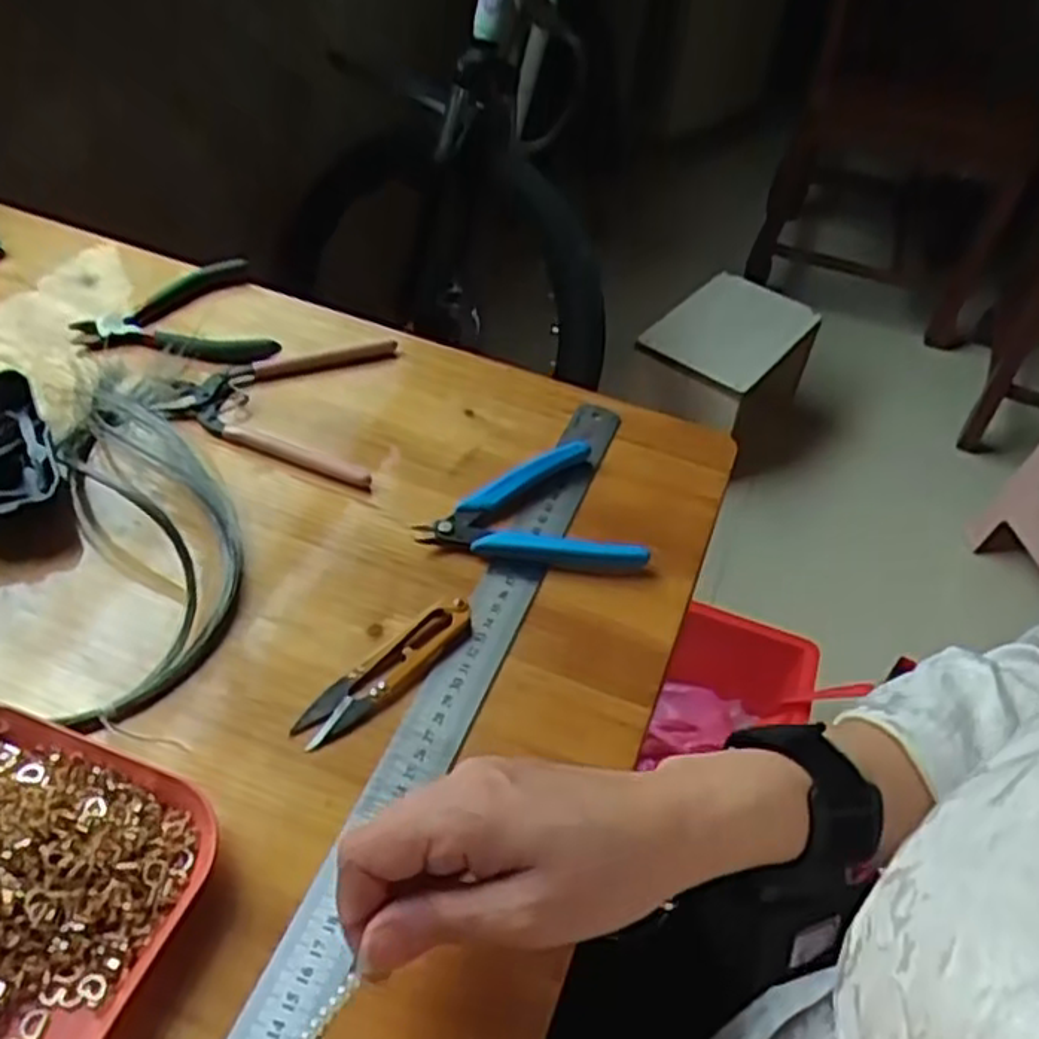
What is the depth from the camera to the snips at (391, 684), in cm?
44.0
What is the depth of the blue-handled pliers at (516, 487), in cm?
50.8
